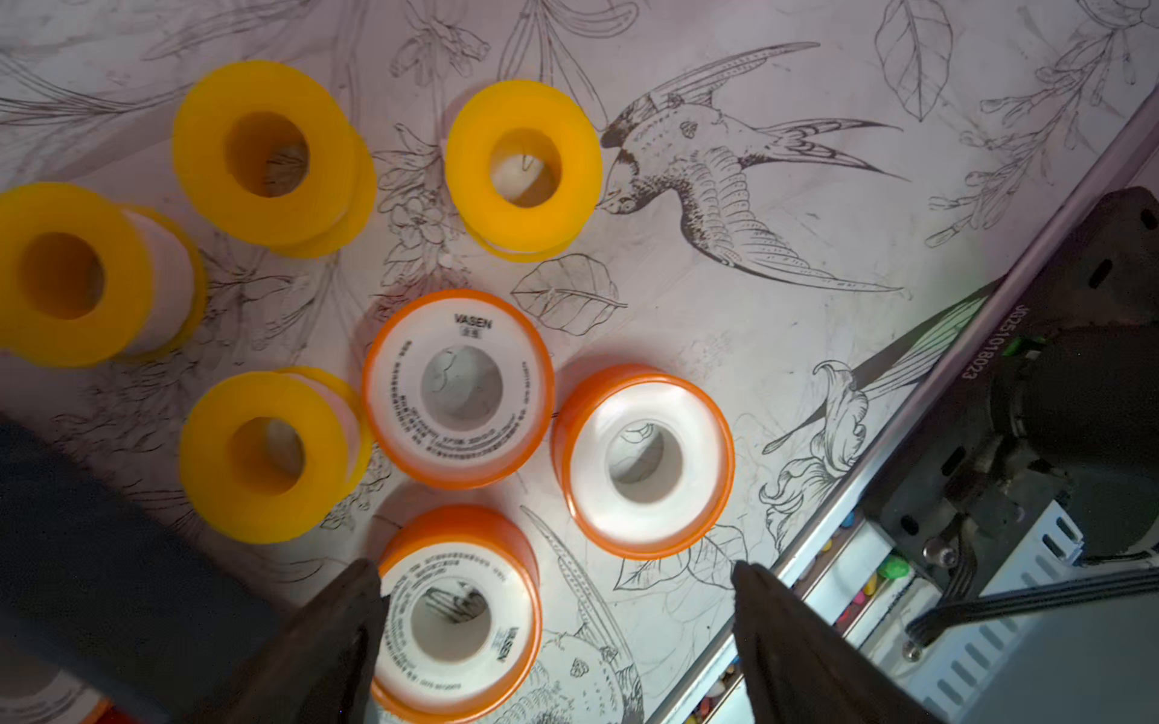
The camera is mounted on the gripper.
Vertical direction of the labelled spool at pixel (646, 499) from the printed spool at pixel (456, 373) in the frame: down
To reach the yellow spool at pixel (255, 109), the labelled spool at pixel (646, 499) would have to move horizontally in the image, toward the left.
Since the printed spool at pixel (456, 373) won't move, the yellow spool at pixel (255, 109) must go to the right in the image to meet it.
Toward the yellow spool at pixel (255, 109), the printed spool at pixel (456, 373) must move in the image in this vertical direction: up.
